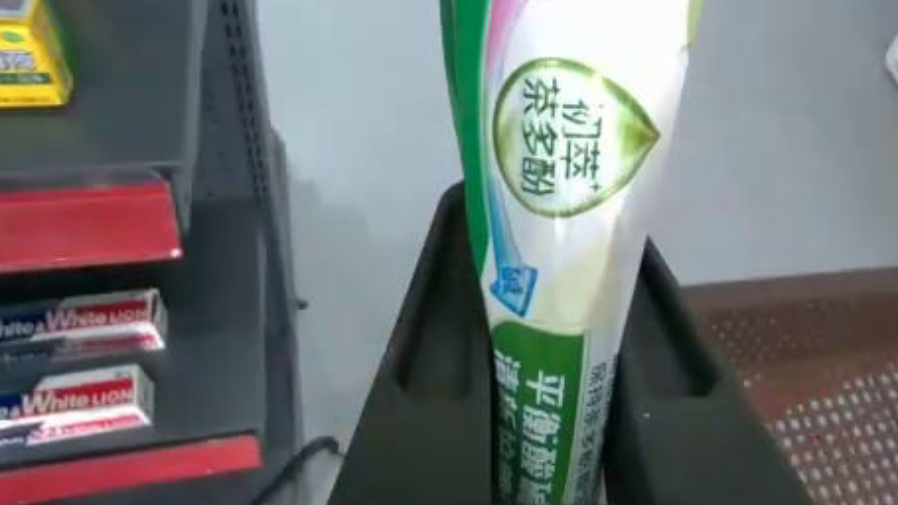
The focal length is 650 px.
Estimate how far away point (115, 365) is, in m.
0.65
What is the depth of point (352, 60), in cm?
166.7
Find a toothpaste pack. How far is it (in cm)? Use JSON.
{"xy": [72, 328], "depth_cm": 63.1}
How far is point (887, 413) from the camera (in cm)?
45.6
